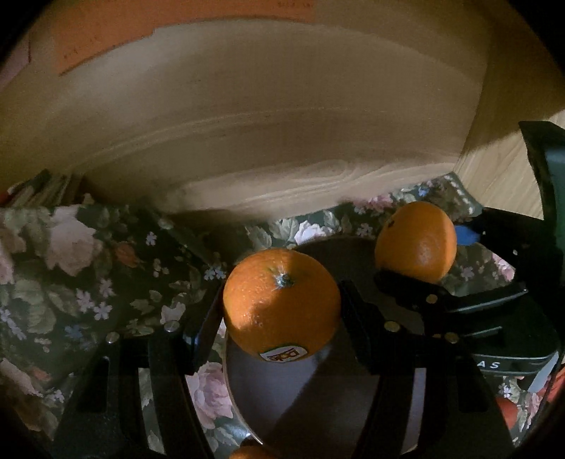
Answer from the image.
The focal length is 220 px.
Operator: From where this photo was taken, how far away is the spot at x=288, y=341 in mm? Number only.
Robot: 81
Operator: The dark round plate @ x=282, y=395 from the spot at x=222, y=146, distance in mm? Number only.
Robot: 195
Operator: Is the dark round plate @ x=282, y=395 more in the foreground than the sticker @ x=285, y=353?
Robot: No
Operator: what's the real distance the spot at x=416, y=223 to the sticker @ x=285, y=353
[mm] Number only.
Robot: 110
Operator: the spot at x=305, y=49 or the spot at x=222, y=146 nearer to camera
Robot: spot at x=305, y=49
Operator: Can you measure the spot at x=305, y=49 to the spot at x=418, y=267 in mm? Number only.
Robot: 175
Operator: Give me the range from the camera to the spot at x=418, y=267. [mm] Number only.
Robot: 116
